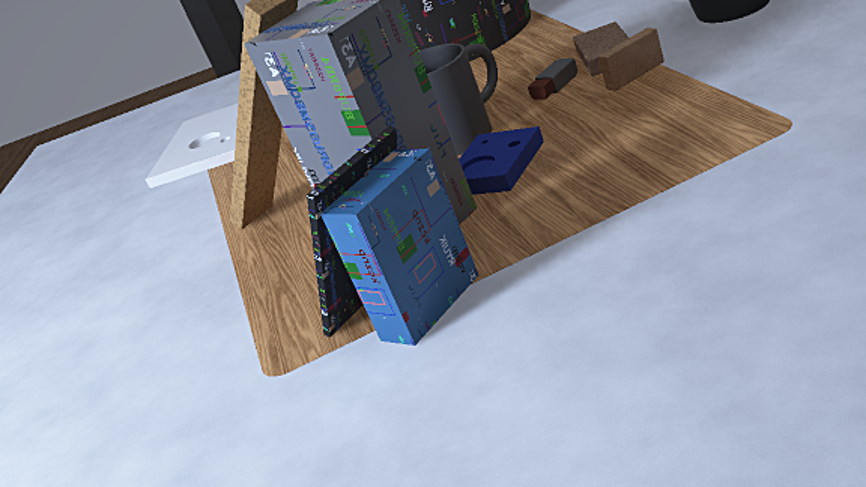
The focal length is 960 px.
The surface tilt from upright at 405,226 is 0°.
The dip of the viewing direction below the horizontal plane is 26°.
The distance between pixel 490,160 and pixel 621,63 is 6.2 inches.
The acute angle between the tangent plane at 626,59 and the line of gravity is 0°.
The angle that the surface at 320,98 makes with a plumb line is 0°.
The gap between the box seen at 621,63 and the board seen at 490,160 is 3.6 inches.
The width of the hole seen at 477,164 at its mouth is 1.2 inches.
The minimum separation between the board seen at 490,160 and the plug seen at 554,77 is 3.3 inches.
